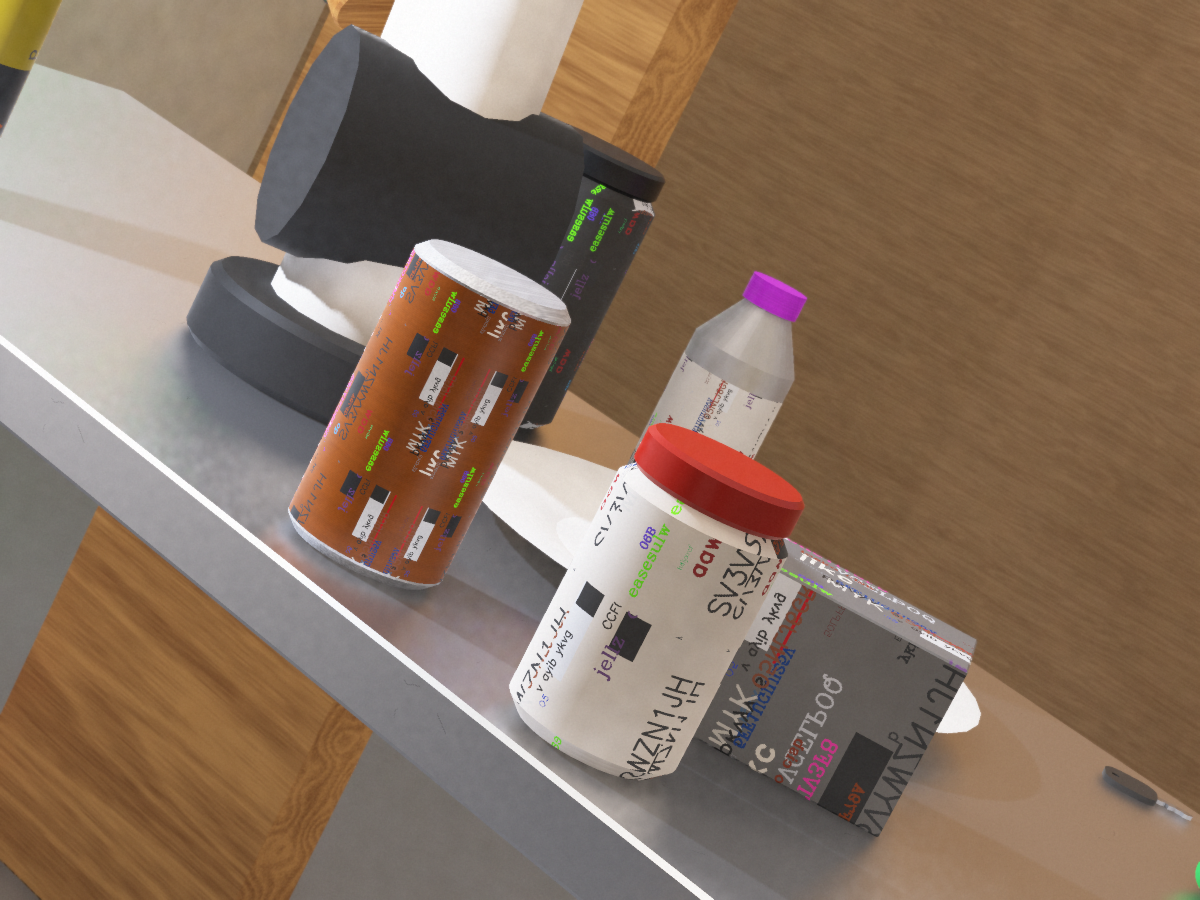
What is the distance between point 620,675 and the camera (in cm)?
94.6

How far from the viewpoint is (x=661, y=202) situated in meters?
4.95

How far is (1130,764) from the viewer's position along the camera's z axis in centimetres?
444.8

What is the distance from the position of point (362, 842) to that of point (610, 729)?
254.5cm

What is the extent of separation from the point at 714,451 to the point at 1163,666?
3585mm

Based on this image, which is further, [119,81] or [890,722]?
[119,81]

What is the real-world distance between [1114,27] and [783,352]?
3309 mm

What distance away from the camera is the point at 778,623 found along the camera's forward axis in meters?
1.04

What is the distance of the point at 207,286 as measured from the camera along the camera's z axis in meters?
1.27

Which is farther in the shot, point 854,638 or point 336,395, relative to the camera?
point 336,395

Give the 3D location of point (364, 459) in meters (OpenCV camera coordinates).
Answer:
(-0.088, 0.004, 1.036)

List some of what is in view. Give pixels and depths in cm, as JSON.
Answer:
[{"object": "key", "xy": [1138, 790], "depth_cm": 131.2}]

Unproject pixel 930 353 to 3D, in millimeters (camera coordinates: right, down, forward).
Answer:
(559, -163, 4667)

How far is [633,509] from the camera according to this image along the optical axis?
3.101ft

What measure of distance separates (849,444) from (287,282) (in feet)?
11.51

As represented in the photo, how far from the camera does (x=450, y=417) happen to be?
40.51 inches

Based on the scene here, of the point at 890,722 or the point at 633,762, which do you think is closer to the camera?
the point at 633,762

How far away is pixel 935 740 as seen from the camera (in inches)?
48.36
